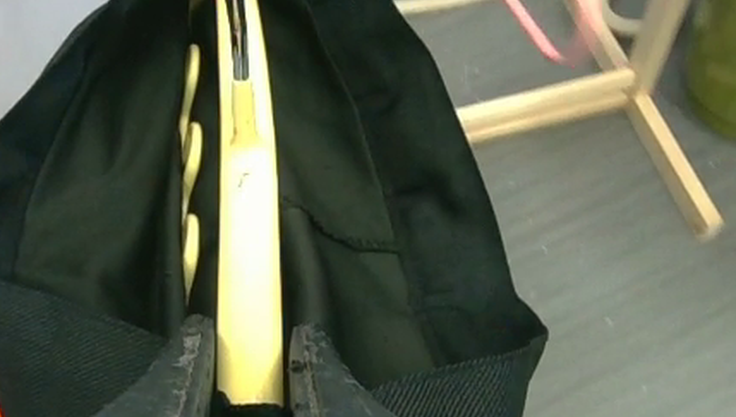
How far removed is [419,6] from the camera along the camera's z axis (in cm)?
74.1

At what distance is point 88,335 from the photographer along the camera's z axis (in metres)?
0.163

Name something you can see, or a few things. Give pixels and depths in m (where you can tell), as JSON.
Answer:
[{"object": "black skirt", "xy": [390, 186], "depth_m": 0.236}, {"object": "pale wooden hanger", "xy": [246, 241]}]

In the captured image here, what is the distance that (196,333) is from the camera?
12.4 cm

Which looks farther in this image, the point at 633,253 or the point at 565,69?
the point at 565,69

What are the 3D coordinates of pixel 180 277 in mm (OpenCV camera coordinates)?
(-48, 17, 183)

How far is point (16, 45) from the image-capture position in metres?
0.635

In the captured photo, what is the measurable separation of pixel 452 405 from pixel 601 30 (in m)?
0.586

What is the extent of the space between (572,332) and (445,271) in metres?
0.372

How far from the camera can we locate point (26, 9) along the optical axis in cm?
61.4

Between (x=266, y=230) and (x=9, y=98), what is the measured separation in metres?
0.624

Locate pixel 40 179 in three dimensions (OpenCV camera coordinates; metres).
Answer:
(-0.095, -0.009, 0.204)

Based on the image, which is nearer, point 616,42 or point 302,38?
point 302,38

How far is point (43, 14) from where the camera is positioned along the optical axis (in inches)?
24.62

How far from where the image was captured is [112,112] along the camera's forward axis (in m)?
0.219

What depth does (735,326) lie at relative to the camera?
0.565 m

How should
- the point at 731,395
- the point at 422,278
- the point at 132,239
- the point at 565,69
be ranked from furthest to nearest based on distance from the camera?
1. the point at 565,69
2. the point at 731,395
3. the point at 422,278
4. the point at 132,239

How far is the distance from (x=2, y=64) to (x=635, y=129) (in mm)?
559
